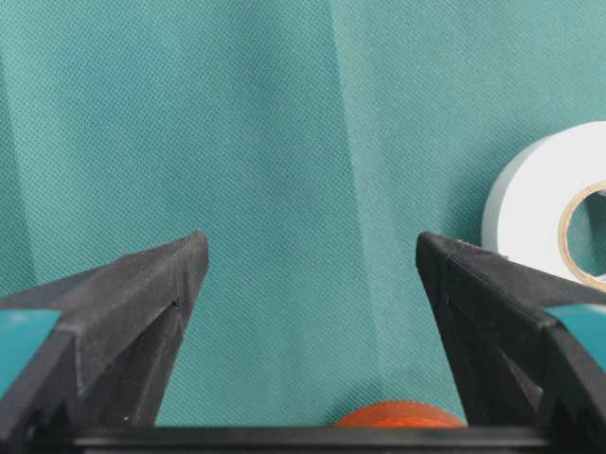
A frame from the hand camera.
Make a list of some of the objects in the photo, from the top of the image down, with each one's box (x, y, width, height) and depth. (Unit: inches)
- white tape roll: [482, 122, 124, 169], 7.6 in
- red-orange round object: [334, 401, 133, 27], 7.9 in

